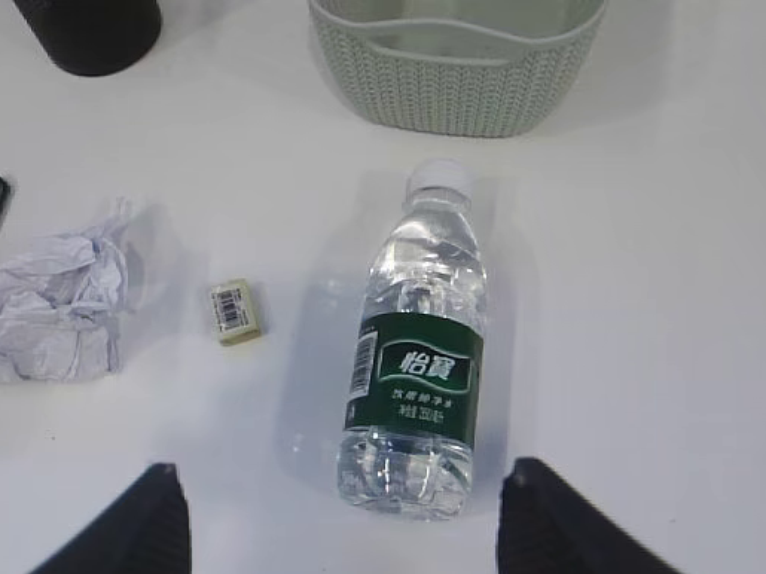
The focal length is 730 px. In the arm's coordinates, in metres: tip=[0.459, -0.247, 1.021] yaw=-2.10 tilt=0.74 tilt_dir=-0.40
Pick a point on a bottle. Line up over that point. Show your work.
Bottle: at (406, 464)
Going straight down, the gripper lands at: (388, 529)
Error right in the image ≈ 0.010 m
Error up in the image ≈ 0.024 m
Image right, in the arm's axes = (cos(yaw), sin(yaw)) = (cos(-2.10), sin(-2.10)) = (-0.505, -0.863)
Image up, in the arm's axes = (-sin(yaw), cos(yaw)) = (0.863, -0.505)
Move = error right × image right + error up × image up = 0.010 × (-0.505, -0.863) + 0.024 × (0.863, -0.505) = (0.016, -0.021) m
Goal = tip + move = (0.459, -0.247) + (0.016, -0.021) = (0.475, -0.268) m
Length of the move = √(0.016² + (-0.021)²) = 0.026 m
Lined up before moving (within 0.02 m)? 0.026 ≥ 0.02, so no
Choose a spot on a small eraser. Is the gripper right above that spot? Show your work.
Small eraser: at (231, 298)
Going straight down, the gripper lands at: (388, 529)
Error right in the image ≈ -0.081 m
Error up in the image ≈ 0.121 m
Image right, in the arm's axes = (cos(yaw), sin(yaw)) = (cos(-2.10), sin(-2.10)) = (-0.505, -0.863)
Image up, in the arm's axes = (-sin(yaw), cos(yaw)) = (0.863, -0.505)
Move = error right × image right + error up × image up = -0.081 × (-0.505, -0.863) + 0.121 × (0.863, -0.505) = (0.145, 0.009) m
Goal = tip + move = (0.459, -0.247) + (0.145, 0.009) = (0.604, -0.238) m
Length of the move = √(0.145² + 0.009²) = 0.145 m
Lined up (within 0.02 m)? 0.145 ≥ 0.02, so no
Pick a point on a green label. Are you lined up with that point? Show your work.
Green label: at (417, 375)
Going straight down, the gripper lands at: (388, 529)
Error right in the image ≈ 0.016 m
Error up in the image ≈ 0.062 m
Image right, in the arm's axes = (cos(yaw), sin(yaw)) = (cos(-2.10), sin(-2.10)) = (-0.505, -0.863)
Image up, in the arm's axes = (-sin(yaw), cos(yaw)) = (0.863, -0.505)
Move = error right × image right + error up × image up = 0.016 × (-0.505, -0.863) + 0.062 × (0.863, -0.505) = (0.045, -0.045) m
Goal = tip + move = (0.459, -0.247) + (0.045, -0.045) = (0.504, -0.292) m
Length of the move = √(0.045² + (-0.045)²) = 0.064 m
Lined up (within 0.02 m)? 0.064 ≥ 0.02, so no
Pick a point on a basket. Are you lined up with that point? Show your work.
Basket: at (458, 67)
Going straight down, the gripper lands at: (388, 529)
Error right in the image ≈ 0.043 m
Error up in the image ≈ 0.216 m
Image right, in the arm's axes = (cos(yaw), sin(yaw)) = (cos(-2.10), sin(-2.10)) = (-0.505, -0.863)
Image up, in the arm's axes = (-sin(yaw), cos(yaw)) = (0.863, -0.505)
Move = error right × image right + error up × image up = 0.043 × (-0.505, -0.863) + 0.216 × (0.863, -0.505) = (0.165, -0.146) m
Goal = tip + move = (0.459, -0.247) + (0.165, -0.146) = (0.624, -0.393) m
Length of the move = √(0.165² + (-0.146)²) = 0.220 m
Lined up (within 0.02 m)? 0.220 ≥ 0.02, so no
